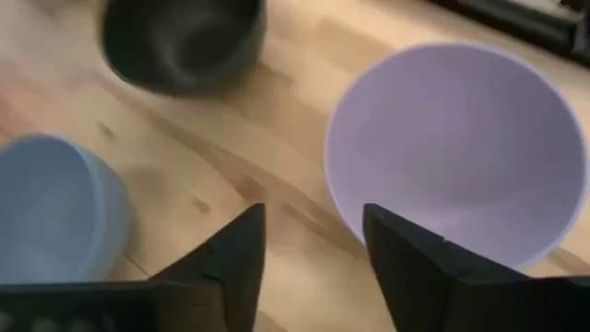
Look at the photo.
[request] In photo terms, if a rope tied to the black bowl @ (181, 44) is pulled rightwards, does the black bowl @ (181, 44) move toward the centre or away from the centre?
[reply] toward the centre
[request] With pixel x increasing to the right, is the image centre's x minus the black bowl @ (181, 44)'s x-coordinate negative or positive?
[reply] positive
